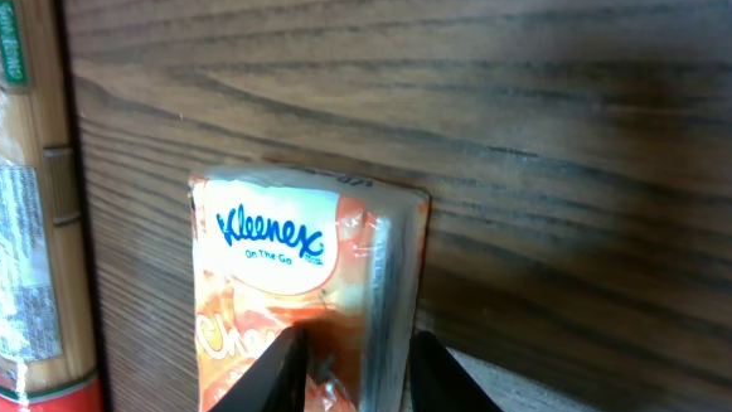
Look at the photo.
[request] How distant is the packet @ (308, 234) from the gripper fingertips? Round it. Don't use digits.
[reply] Three centimetres
